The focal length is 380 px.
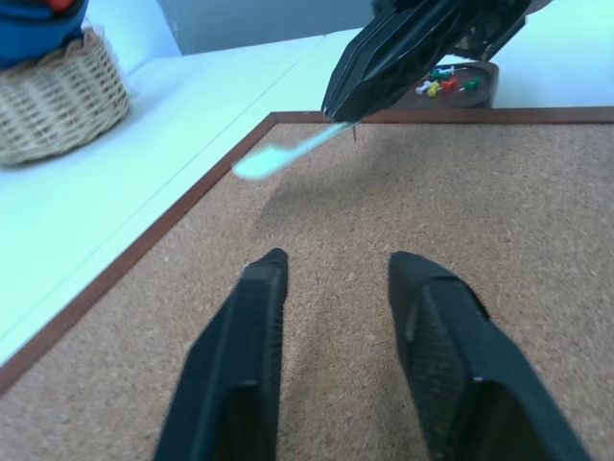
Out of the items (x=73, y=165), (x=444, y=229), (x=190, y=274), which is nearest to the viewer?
(x=444, y=229)

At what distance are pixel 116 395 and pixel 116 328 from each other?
42 millimetres

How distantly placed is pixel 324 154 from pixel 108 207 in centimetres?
19.9

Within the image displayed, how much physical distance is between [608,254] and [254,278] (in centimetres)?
15.9

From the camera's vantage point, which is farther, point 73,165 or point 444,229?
point 73,165

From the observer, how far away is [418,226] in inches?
7.85

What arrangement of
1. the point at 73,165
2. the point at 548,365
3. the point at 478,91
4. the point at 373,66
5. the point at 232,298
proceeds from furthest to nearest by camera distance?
the point at 73,165, the point at 478,91, the point at 373,66, the point at 548,365, the point at 232,298

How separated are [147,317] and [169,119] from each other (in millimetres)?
326

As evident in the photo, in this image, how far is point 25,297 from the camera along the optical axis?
0.870 feet

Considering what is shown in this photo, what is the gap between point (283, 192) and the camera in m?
0.256

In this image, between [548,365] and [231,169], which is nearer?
[548,365]

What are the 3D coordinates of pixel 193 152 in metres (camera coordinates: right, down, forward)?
(-0.112, -0.080, 0.371)

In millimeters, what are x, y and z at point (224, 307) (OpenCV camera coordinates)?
(-16, 15, 74)

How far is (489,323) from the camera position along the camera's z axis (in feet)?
0.222

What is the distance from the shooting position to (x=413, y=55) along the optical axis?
156 millimetres

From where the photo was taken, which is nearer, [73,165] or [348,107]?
[348,107]

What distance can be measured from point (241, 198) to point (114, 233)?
0.113 metres

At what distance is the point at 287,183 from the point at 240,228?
0.049 metres

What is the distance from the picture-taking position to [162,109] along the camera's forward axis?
1.617 feet

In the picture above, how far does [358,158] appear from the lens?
0.866 ft

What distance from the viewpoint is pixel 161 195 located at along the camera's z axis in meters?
0.323

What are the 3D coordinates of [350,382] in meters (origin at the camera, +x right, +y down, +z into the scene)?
(0.017, 0.058, 0.146)

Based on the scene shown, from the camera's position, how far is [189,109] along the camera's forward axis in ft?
1.542
